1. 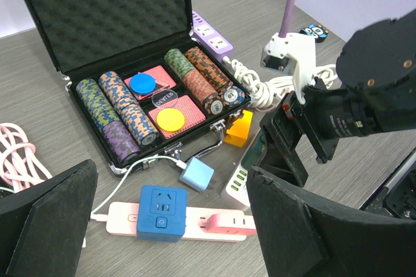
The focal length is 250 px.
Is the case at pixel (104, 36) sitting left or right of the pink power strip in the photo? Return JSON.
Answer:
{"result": "left"}
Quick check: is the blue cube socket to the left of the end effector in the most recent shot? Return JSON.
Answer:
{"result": true}
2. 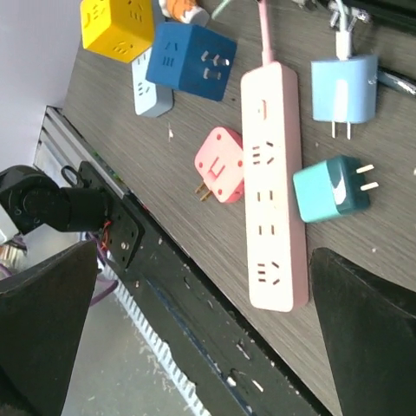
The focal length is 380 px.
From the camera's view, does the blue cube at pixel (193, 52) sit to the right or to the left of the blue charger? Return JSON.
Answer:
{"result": "left"}
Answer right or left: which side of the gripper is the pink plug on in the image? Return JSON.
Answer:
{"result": "right"}
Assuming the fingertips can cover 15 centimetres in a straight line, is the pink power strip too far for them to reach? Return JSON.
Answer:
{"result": true}
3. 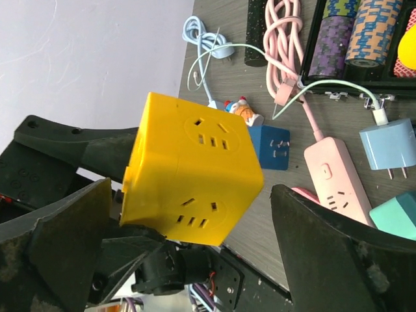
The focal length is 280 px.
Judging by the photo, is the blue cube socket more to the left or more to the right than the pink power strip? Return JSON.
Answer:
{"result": "left"}
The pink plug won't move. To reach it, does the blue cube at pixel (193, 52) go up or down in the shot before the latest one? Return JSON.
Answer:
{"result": "down"}
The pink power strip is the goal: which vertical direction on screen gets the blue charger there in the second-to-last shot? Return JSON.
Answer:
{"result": "up"}
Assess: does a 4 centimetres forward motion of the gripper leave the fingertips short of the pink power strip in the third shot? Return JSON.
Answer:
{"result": true}
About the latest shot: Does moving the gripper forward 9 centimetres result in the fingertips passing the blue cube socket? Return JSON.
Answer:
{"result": false}
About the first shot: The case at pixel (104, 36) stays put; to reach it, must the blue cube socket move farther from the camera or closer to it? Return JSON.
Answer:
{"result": "farther"}
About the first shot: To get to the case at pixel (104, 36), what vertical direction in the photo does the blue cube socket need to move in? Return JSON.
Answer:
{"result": "up"}
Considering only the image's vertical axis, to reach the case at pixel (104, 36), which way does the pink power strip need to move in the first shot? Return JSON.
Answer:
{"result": "up"}
